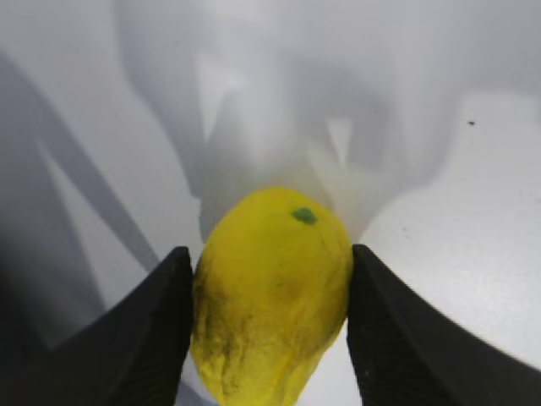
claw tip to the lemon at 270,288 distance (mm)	15
